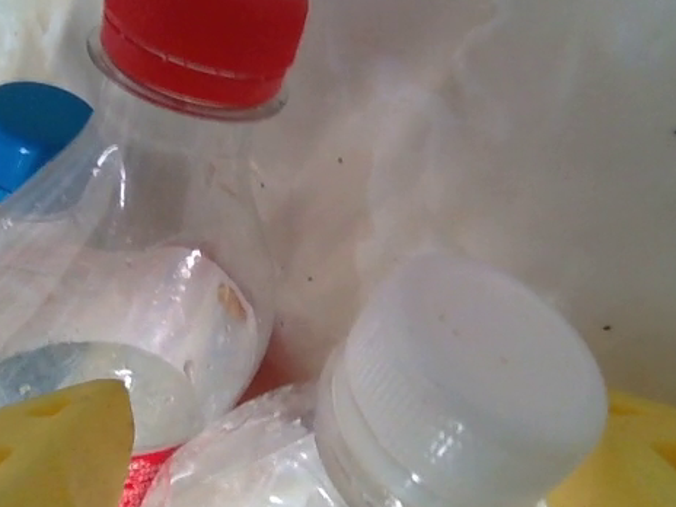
Query: Fingertips to the blue cap seen at [22, 134], what's the distance?
Result: 9.6cm
Query: Fingertips to the white-capped bottle seen at [459, 375], what's the distance?
Result: 2.6cm
